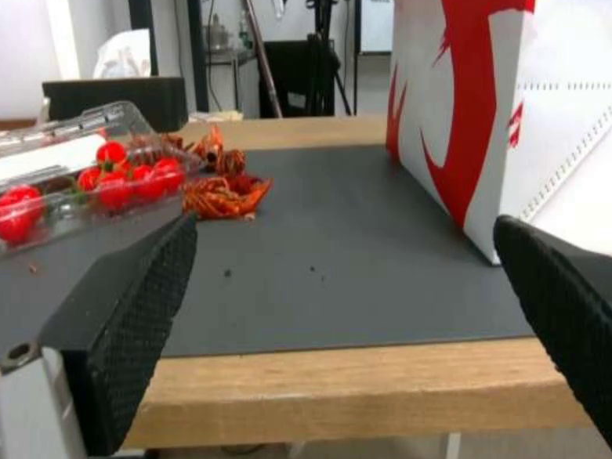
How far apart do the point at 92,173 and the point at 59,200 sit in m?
0.076

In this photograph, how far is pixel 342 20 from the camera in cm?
247.4

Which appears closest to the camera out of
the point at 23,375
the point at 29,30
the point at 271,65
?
the point at 23,375

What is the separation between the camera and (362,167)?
49.7 cm

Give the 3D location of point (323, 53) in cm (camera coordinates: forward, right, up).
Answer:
(214.6, 9.7, 75.2)

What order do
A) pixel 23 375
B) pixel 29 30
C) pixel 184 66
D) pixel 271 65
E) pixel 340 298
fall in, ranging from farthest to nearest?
pixel 271 65 > pixel 184 66 > pixel 29 30 > pixel 340 298 > pixel 23 375

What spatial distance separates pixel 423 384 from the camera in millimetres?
192

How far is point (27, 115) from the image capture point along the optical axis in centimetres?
77.1

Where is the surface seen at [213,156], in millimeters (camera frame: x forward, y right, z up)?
(492, -120, 71)

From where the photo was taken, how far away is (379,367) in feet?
0.664

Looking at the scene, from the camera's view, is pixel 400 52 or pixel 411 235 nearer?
pixel 411 235

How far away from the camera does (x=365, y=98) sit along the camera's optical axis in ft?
9.371

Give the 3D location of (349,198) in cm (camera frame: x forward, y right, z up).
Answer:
(40.7, 4.6, 2.5)

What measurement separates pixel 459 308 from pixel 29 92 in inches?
34.10

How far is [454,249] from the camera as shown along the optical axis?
0.304 metres

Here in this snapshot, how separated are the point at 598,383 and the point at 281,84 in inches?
104.67

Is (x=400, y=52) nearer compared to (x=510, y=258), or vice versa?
(x=510, y=258)

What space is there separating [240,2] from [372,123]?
210.9 cm

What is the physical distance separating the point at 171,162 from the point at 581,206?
0.391 meters

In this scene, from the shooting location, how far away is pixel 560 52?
0.794 feet

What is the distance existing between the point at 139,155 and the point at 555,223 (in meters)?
0.442

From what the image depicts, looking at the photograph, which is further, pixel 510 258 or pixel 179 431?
pixel 179 431

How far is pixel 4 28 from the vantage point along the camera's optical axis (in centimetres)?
72.2
